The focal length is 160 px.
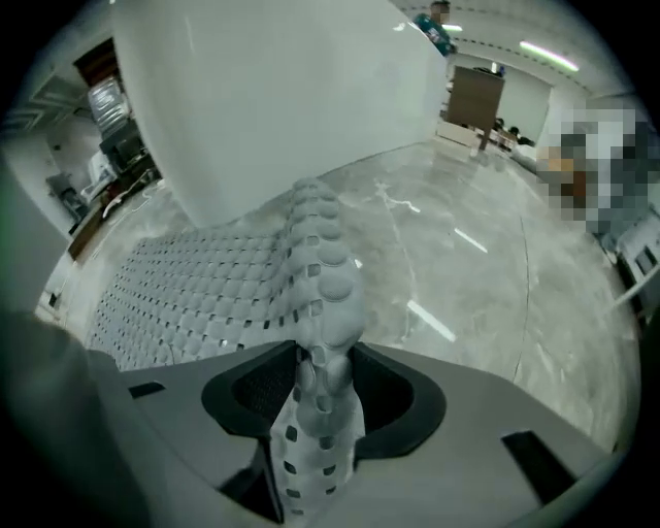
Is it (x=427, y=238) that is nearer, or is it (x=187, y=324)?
(x=187, y=324)

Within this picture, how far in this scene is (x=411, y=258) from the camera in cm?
20.9

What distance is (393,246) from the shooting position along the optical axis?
0.23 m

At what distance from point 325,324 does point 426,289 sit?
15.3cm

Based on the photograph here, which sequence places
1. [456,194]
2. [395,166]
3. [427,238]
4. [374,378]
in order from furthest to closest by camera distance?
[395,166], [456,194], [427,238], [374,378]

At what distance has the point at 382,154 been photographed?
51.5 cm

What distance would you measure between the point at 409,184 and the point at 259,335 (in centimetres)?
45.3

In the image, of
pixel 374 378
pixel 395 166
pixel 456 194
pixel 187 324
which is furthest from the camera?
pixel 395 166

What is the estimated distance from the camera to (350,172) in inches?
15.86

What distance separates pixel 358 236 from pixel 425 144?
0.94 m

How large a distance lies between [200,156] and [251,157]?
93 millimetres

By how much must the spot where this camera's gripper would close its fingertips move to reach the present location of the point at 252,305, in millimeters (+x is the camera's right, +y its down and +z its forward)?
(-82, -3, 67)

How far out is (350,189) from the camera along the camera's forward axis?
340 mm

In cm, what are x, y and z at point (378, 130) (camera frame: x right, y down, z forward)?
(18.8, -47.8, 44.1)

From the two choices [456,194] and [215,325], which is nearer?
[215,325]

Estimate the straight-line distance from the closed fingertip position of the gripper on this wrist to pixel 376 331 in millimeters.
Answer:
80

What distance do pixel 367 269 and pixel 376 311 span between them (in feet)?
0.19

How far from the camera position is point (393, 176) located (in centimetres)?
38.0

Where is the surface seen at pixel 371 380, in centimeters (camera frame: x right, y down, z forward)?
(2.4, 6.0, 6.9)

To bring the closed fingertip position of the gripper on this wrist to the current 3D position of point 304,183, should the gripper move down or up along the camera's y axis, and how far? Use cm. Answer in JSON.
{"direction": "up", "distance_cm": 14.2}

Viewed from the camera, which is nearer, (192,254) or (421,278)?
(421,278)

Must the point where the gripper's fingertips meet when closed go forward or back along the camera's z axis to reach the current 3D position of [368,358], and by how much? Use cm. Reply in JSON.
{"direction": "back", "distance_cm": 3.3}

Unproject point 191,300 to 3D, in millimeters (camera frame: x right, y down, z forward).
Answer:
(-198, 54, 184)

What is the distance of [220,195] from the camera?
0.818ft

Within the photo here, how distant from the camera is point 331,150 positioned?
369mm

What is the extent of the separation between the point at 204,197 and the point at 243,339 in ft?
0.88

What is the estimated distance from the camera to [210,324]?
6.41 inches
